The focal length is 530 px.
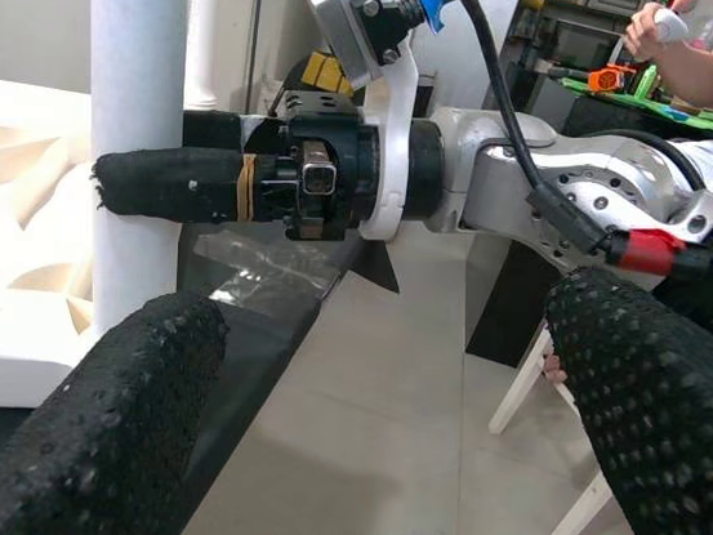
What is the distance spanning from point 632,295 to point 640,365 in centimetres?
1.6

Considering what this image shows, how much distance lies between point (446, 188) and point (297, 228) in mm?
71

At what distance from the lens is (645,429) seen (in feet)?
0.238

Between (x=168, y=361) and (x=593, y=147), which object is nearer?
(x=168, y=361)

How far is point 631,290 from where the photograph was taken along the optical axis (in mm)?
90

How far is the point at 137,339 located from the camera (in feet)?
0.240

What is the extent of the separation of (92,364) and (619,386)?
0.074 m

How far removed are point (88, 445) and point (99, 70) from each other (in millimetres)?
169

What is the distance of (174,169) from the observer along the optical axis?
192 mm

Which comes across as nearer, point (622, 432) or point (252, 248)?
point (622, 432)

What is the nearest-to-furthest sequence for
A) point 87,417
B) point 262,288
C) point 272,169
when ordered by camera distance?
point 87,417
point 272,169
point 262,288

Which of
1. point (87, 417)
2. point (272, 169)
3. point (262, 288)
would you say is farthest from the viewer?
point (262, 288)

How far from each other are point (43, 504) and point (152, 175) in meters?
0.156

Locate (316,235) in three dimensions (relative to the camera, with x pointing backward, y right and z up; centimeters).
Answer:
(-22.5, -1.7, 1.4)

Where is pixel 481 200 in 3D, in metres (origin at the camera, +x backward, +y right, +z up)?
(-0.236, 0.056, 0.030)

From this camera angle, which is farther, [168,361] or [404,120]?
[404,120]

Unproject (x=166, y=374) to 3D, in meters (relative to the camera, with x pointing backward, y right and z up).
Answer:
(-0.074, -0.027, -0.015)

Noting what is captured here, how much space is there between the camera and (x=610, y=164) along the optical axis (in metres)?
0.219

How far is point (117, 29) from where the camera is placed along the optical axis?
0.180 meters

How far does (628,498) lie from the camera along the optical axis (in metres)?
0.076

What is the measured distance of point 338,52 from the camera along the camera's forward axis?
19.3 centimetres

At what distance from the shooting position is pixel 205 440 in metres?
0.299
